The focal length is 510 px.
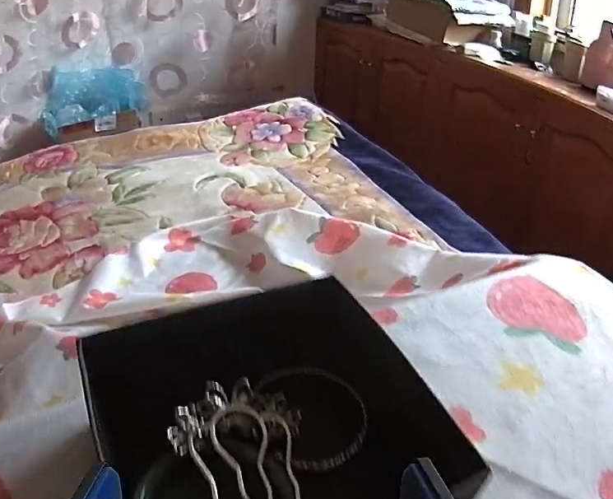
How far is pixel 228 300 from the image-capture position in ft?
0.743

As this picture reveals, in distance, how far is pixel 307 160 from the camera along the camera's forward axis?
1.210m

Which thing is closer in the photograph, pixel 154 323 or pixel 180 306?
pixel 154 323

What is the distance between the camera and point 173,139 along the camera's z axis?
123.2 centimetres

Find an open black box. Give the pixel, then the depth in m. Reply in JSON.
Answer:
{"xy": [436, 406], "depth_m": 0.185}

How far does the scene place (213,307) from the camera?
22.3 centimetres

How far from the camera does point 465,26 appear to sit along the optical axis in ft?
5.038

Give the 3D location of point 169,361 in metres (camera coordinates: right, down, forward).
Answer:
(-0.062, 0.050, 0.219)

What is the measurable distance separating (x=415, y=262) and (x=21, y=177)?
0.927 m

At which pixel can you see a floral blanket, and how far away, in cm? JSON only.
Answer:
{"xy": [33, 224], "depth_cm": 91.9}

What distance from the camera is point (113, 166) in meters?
1.118

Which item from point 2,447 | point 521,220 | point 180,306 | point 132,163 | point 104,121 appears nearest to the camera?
point 2,447

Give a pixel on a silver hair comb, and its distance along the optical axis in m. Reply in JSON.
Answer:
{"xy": [244, 485], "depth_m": 0.198}

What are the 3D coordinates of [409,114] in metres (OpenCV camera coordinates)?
(0.377, -0.502, 1.788)

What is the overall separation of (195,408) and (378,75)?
1862mm

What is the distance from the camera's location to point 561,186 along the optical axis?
1301 mm

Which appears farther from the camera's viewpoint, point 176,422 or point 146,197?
point 146,197

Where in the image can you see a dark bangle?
[337, 430]

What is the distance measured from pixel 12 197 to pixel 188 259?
515 mm

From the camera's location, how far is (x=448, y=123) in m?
1.635

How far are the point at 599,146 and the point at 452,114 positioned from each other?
553 mm
